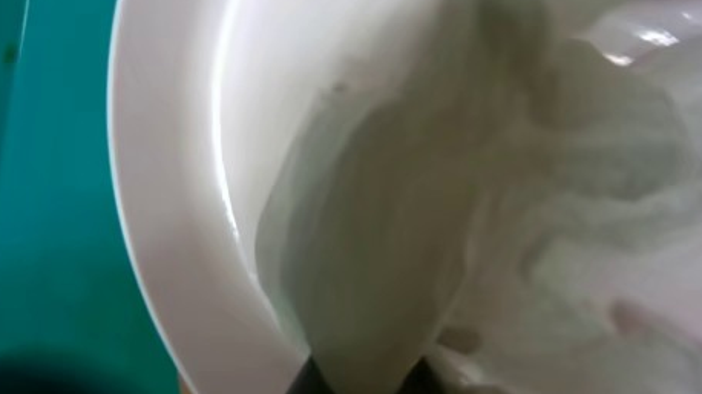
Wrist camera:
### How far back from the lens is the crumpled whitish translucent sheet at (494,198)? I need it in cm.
Somewhere near 10.7 centimeters.

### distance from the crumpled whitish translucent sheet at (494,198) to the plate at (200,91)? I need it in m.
They're about 0.072 meters apart.

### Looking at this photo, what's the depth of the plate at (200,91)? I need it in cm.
Its depth is about 11.7 centimeters.

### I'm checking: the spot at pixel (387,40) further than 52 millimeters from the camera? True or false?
True.

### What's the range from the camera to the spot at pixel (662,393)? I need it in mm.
106 millimeters.

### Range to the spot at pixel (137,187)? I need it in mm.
It's 112 millimeters away.

